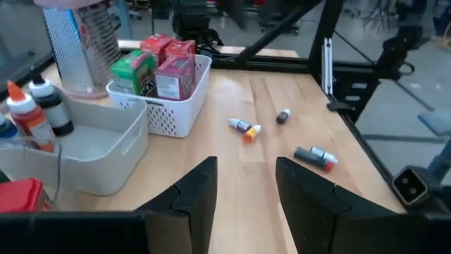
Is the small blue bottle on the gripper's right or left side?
Left.
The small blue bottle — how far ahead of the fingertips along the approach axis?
18.7 cm.
